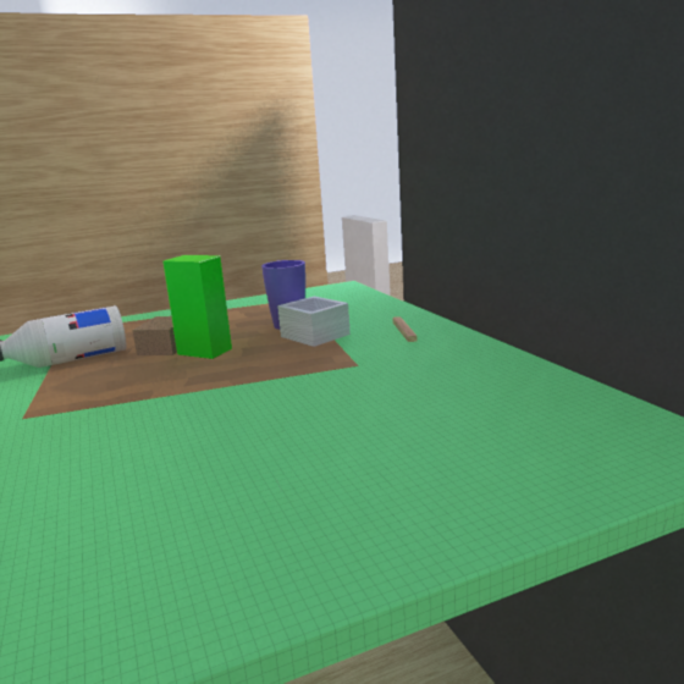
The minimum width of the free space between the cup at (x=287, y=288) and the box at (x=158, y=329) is 5.0 inches.
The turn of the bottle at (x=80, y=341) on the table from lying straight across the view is 30°.
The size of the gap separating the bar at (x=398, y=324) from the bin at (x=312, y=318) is 3.0 inches.
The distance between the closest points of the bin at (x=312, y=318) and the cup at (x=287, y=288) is 0.3 inches.
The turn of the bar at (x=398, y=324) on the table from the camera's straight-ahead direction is 6°.
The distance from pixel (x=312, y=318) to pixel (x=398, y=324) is 5.8 inches.
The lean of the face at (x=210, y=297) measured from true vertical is 1°.
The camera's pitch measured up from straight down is 72°.
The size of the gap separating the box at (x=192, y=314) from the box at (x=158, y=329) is 0.2 inches.
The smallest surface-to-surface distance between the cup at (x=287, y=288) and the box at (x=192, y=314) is 3.9 inches.
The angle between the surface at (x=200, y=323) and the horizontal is 89°.
